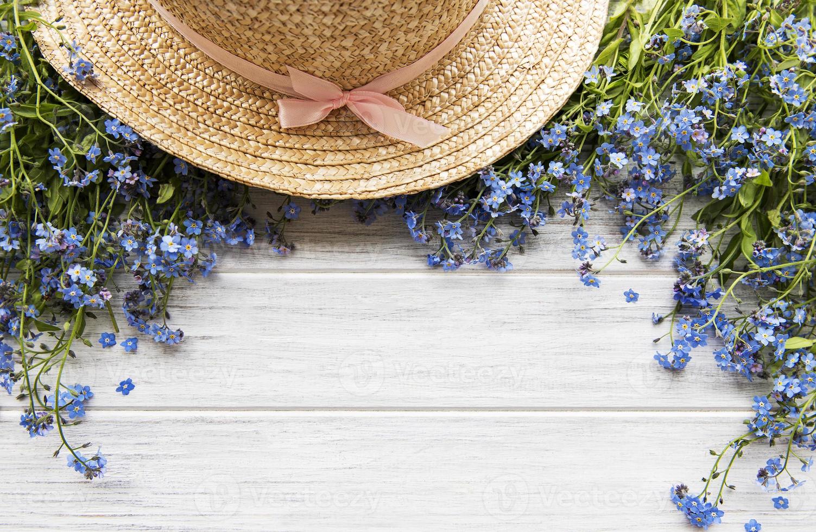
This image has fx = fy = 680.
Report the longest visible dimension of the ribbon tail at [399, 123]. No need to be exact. 6 cm.
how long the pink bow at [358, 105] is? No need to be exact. 11 cm.
